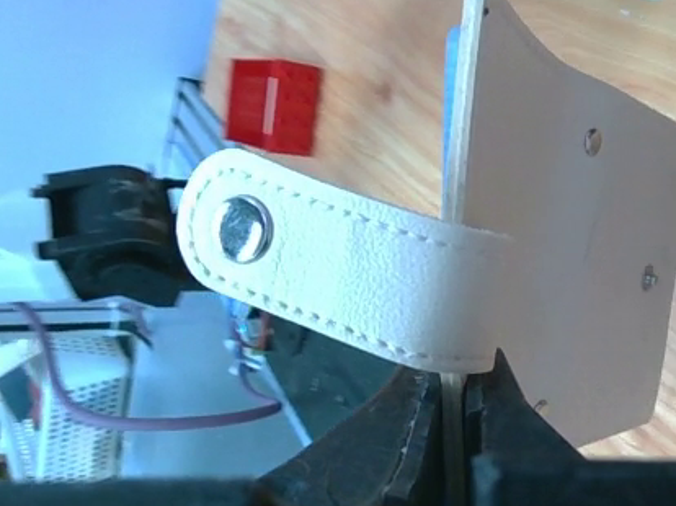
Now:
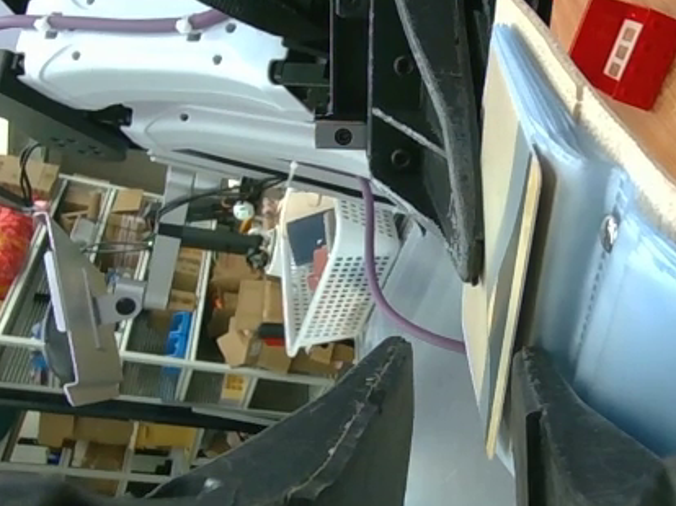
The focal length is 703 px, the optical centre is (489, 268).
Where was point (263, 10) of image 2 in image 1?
moved
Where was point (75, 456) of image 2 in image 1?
out of view
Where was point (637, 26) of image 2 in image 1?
[275, 79]
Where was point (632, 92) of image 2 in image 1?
[286, 141]
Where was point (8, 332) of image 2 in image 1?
out of view
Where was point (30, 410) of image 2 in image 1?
out of view
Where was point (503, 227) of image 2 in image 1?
moved
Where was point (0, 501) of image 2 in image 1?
on the gripper
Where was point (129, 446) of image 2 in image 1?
out of view
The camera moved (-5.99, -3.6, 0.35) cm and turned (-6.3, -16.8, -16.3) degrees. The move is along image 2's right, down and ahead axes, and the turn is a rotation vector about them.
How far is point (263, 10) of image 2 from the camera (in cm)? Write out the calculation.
In image 1: it moved, so can't triangulate
Depth by eye ≈ 28.7 cm
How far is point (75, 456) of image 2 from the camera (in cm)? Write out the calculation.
In image 1: out of view, so can't triangulate
Depth by eye ≈ 419.2 cm
